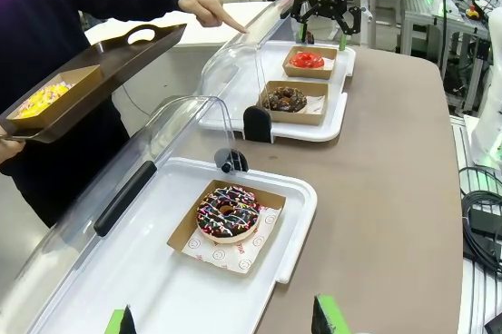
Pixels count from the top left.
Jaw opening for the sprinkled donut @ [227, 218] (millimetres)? 89
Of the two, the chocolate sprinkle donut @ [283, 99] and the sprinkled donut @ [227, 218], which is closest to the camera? sprinkled donut
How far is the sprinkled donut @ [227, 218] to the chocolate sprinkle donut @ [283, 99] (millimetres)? 338
